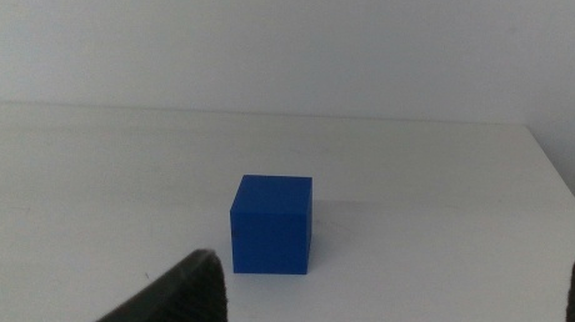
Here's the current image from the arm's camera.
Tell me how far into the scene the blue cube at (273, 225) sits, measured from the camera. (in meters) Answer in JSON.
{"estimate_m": 0.374}
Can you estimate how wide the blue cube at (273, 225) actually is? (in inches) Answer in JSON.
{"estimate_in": 2.1}
